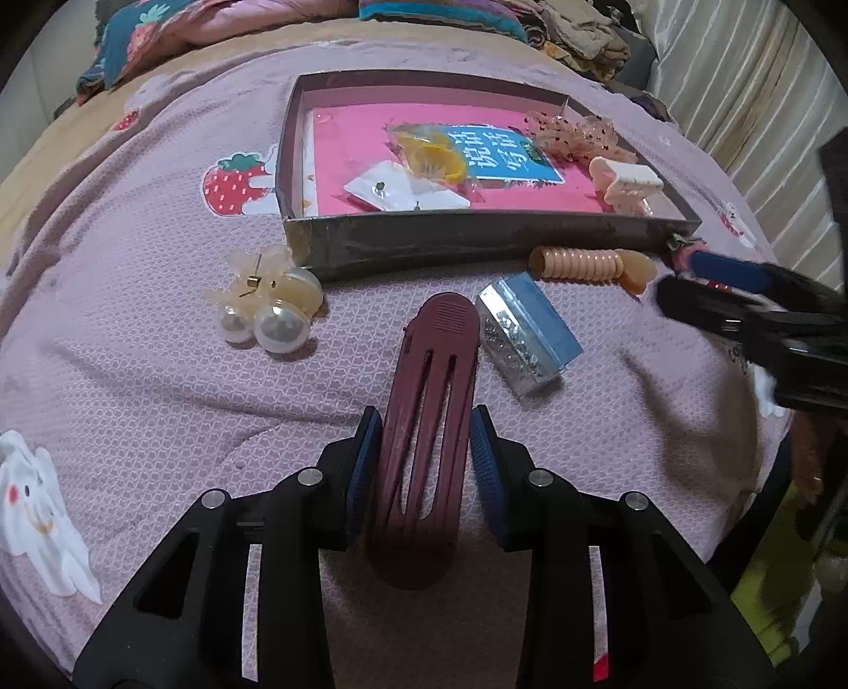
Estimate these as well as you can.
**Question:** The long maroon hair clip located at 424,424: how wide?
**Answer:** 2.9 cm

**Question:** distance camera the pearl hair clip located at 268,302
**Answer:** 11.2 cm

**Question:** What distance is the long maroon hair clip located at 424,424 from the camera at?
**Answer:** 10.7 cm

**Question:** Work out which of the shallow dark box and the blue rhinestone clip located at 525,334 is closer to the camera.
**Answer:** The blue rhinestone clip

